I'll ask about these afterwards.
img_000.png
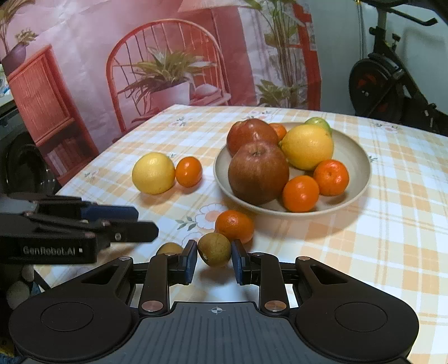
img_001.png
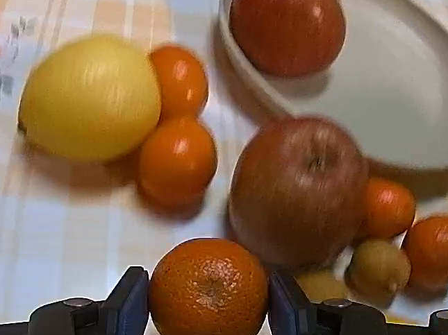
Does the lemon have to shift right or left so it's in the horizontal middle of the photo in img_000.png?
right
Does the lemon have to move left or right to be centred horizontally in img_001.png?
right
